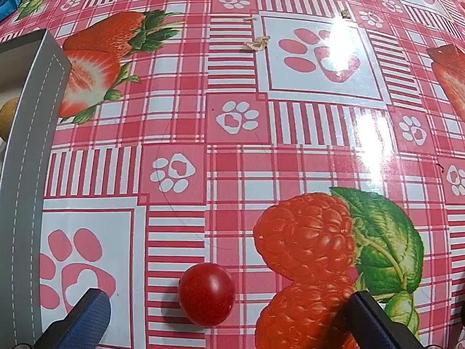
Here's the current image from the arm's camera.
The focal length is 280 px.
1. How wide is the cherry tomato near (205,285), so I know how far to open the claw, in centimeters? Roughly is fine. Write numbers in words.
Two centimetres
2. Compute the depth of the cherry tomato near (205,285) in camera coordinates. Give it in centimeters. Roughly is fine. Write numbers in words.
Ten centimetres
